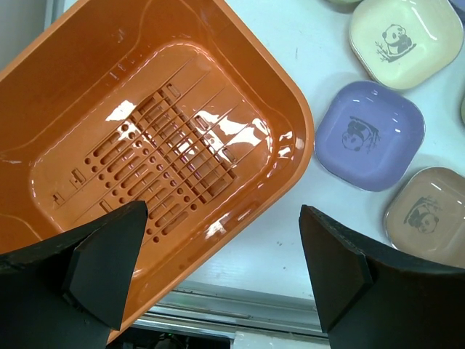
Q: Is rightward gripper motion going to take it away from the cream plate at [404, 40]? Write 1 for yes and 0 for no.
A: 0
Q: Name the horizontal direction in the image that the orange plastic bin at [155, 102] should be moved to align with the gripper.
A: Right.
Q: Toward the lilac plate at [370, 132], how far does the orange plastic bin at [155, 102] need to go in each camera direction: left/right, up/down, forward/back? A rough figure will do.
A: Right: 33 cm, then down: 4 cm, then forward: 2 cm.
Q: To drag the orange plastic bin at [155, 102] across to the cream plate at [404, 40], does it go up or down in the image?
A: Up.
